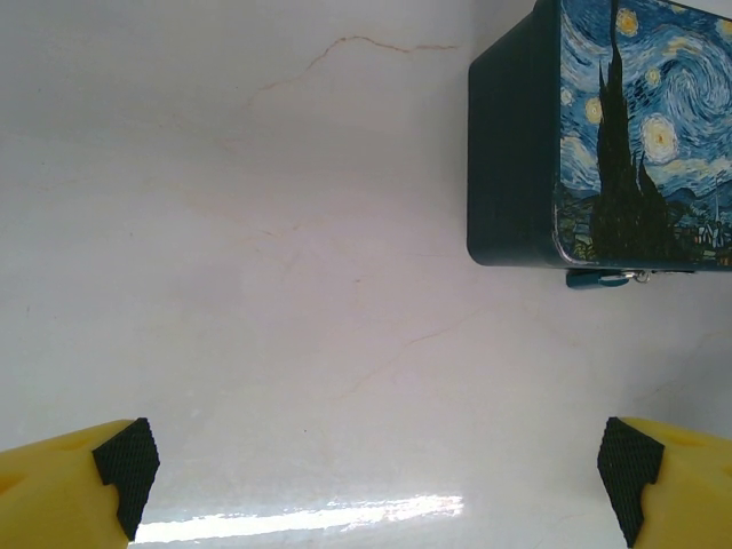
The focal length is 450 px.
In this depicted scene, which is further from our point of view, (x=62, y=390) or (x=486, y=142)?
(x=486, y=142)

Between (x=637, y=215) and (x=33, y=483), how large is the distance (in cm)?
22.8

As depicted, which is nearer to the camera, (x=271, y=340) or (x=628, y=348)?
(x=271, y=340)

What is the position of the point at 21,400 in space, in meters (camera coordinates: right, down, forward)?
(-0.145, 0.053, 0.187)

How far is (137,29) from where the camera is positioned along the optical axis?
205 mm

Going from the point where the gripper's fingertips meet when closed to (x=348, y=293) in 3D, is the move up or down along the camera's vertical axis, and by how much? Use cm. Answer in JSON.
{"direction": "up", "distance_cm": 2.5}

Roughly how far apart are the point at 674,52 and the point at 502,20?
99 mm

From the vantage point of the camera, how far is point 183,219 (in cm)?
21.0

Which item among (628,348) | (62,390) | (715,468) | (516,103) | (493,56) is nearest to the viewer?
(715,468)

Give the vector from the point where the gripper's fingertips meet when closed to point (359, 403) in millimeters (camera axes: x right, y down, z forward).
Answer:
(-5, 33, 142)

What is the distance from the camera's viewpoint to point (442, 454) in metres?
0.251

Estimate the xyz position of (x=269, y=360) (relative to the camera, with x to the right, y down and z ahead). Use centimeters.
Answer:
(-4.8, 4.3, 22.1)

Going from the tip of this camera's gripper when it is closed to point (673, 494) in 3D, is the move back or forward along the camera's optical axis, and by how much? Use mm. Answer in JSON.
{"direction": "back", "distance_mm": 22}

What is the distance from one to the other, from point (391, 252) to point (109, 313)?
0.456 feet

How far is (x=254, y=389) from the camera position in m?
0.218

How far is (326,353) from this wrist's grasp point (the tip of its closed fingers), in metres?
0.139

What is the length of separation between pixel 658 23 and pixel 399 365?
20.9 centimetres

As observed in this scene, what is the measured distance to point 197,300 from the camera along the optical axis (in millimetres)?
211

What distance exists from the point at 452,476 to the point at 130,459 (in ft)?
0.678

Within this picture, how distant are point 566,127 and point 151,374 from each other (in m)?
0.214

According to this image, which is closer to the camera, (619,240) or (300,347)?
(619,240)

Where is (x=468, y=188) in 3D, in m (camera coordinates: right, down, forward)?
(0.058, -0.049, 0.259)

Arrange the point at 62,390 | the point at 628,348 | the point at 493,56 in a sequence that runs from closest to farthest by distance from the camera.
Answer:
1. the point at 62,390
2. the point at 493,56
3. the point at 628,348

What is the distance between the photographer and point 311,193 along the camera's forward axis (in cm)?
23.0

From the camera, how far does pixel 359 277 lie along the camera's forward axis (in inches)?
9.34

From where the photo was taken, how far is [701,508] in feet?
0.216

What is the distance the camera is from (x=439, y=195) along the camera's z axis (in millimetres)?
254
